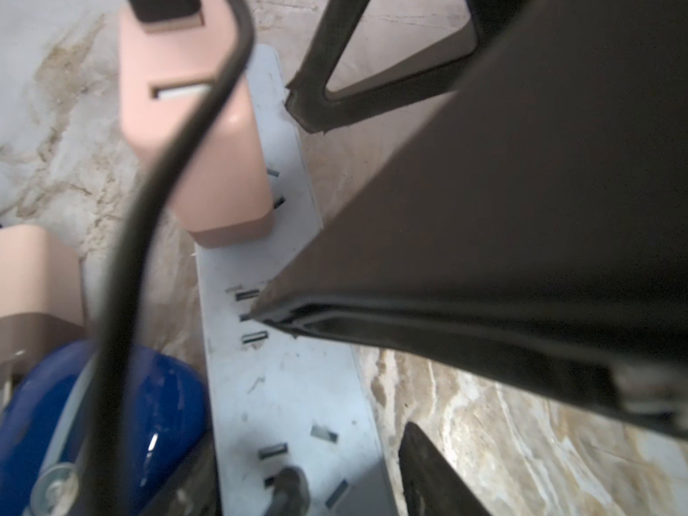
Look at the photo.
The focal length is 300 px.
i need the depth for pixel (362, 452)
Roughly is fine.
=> 8 cm.
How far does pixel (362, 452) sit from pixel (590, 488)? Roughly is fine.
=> 9 cm.
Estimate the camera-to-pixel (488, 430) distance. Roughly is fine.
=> 11 cm.
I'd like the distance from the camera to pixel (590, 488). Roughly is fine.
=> 11 cm.
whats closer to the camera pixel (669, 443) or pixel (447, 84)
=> Pixel (447, 84).
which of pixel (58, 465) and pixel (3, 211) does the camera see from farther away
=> Pixel (3, 211).
